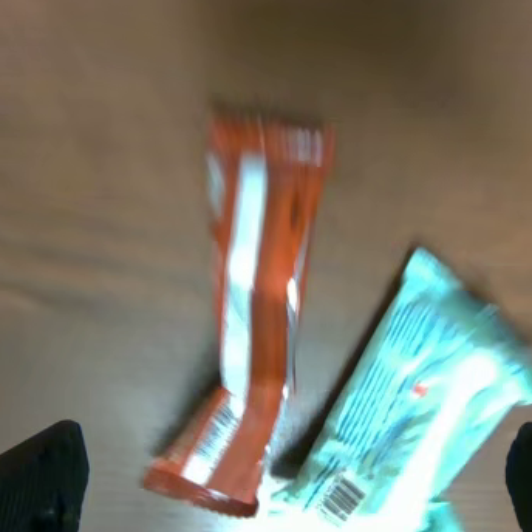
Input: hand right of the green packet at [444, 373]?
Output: No.
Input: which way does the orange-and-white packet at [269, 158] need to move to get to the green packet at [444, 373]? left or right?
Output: Right.
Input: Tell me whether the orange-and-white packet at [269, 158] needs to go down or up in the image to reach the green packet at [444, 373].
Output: Down.
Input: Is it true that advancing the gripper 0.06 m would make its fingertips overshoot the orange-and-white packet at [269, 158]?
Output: No.
